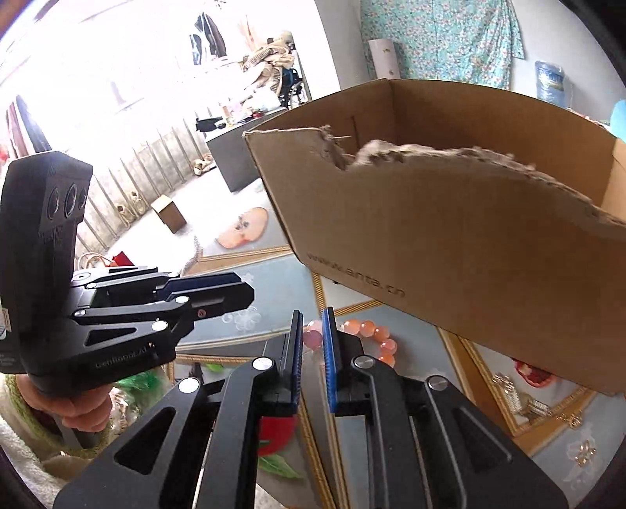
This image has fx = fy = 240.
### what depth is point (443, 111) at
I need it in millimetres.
Approx. 203 mm.

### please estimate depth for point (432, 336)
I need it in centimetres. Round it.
Approx. 13 cm.

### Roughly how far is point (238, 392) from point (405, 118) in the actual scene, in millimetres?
Approx. 309 mm.

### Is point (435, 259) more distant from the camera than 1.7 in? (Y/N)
Y.

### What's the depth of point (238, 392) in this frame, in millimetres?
Approx. 62 mm.

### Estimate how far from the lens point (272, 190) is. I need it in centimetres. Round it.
Approx. 15 cm.

